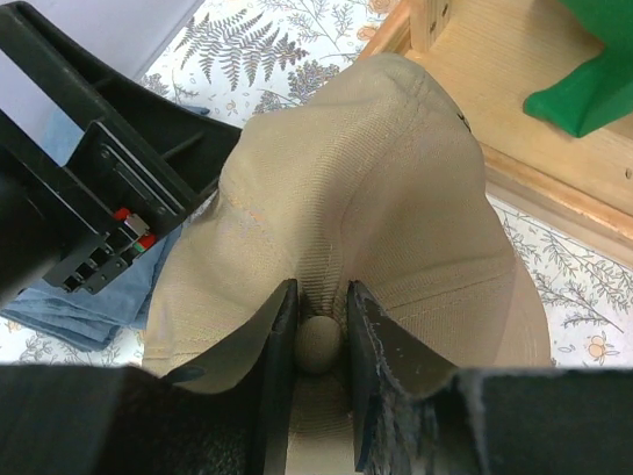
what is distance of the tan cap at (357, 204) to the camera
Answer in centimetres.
15.8cm
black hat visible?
no
